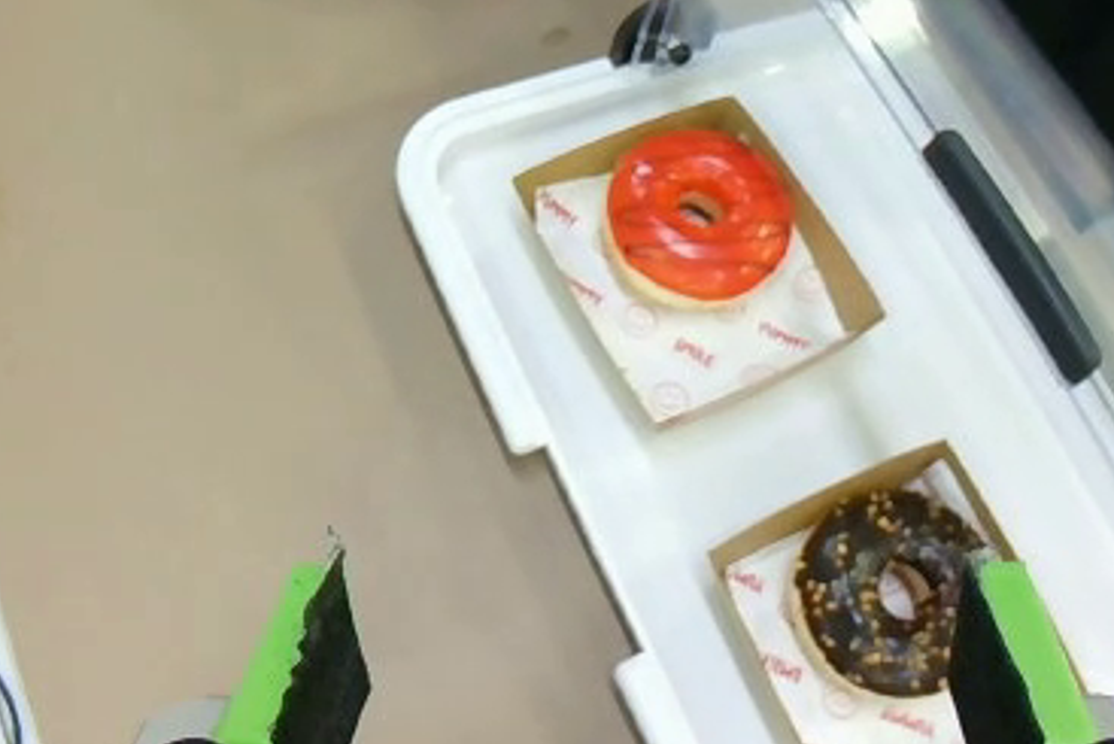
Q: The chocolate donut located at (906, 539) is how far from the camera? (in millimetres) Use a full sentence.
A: The chocolate donut located at (906, 539) sits 455 millimetres from the camera.
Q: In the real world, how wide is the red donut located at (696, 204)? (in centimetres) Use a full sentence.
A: The physical width of the red donut located at (696, 204) comes out to 8.7 centimetres.
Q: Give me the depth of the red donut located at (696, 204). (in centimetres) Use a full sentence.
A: In this image, the depth of the red donut located at (696, 204) is roughly 52.2 centimetres.
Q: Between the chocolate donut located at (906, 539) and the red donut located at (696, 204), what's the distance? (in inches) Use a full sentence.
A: The distance separating the chocolate donut located at (906, 539) and the red donut located at (696, 204) is roughly 7.2 inches.
